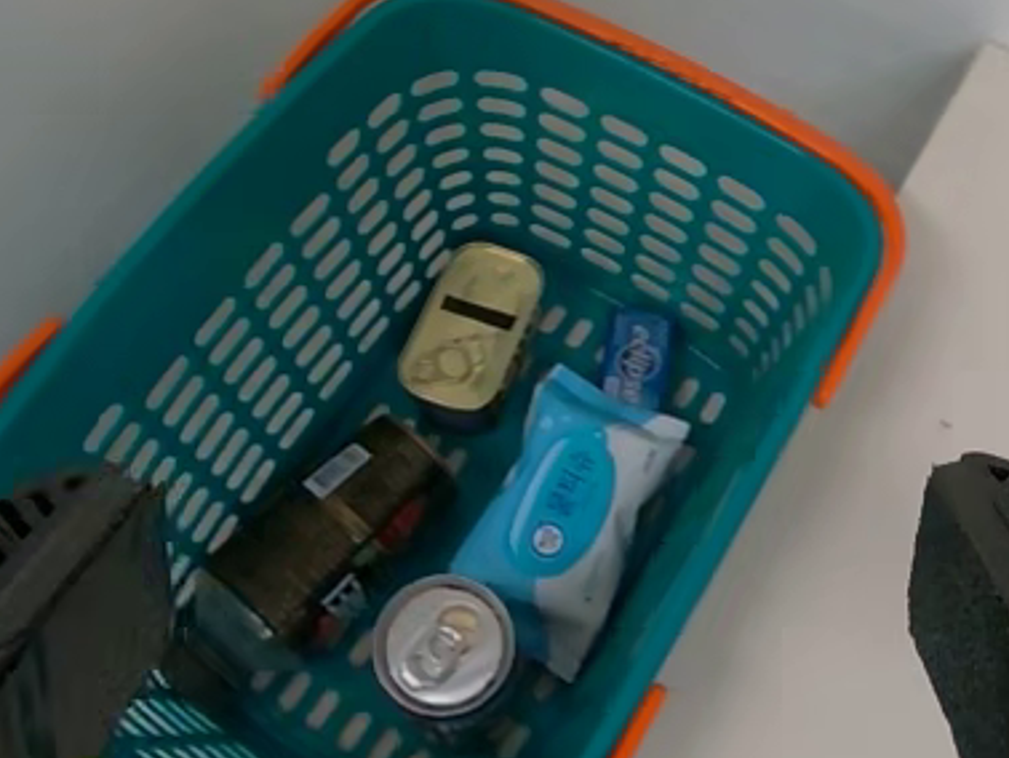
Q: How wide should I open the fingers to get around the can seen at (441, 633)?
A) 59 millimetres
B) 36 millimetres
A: A)
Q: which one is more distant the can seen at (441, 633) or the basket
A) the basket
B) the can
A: A)
